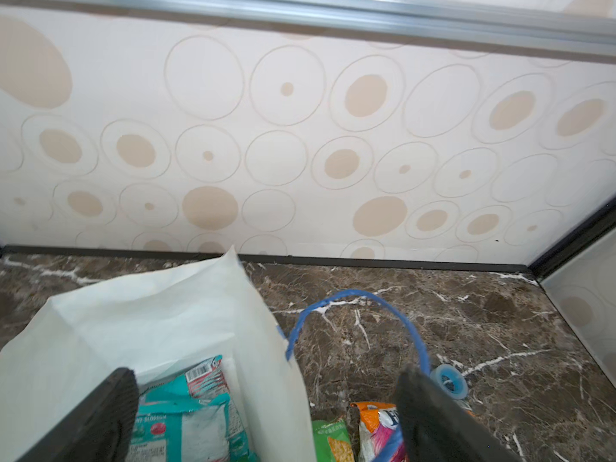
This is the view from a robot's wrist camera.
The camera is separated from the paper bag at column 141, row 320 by 274 mm.
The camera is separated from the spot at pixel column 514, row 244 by 718 mm.
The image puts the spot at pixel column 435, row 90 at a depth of 429 mm.
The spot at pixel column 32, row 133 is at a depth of 364 mm.
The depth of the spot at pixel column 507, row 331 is 617 mm.
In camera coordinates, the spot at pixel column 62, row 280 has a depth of 463 mm.
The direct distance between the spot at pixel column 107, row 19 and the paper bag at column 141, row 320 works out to 320 mm.
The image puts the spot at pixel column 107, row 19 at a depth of 293 mm.
